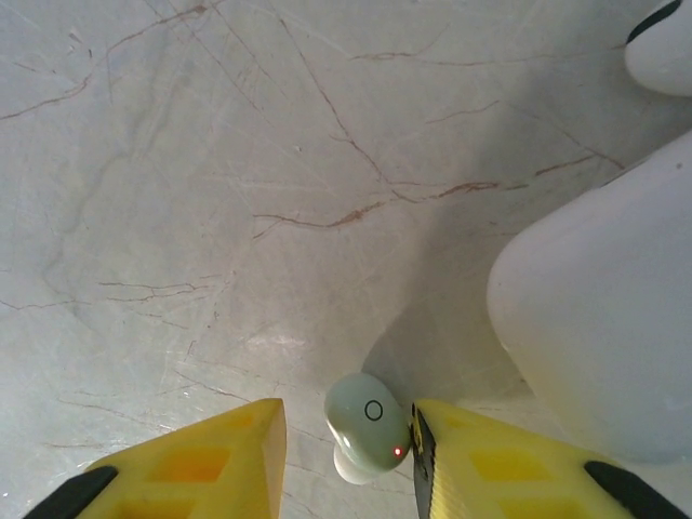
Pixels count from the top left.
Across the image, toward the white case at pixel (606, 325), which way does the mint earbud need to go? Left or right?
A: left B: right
B
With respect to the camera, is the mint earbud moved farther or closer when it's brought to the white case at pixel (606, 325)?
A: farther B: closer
B
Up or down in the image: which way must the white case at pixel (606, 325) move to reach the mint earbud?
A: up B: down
B
